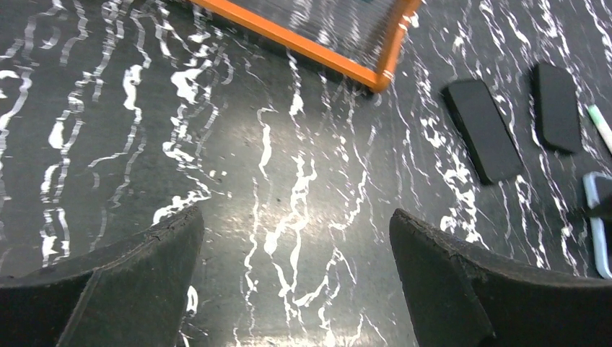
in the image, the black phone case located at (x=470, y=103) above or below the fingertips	above
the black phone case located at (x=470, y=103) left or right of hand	right
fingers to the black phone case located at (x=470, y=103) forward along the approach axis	27 cm
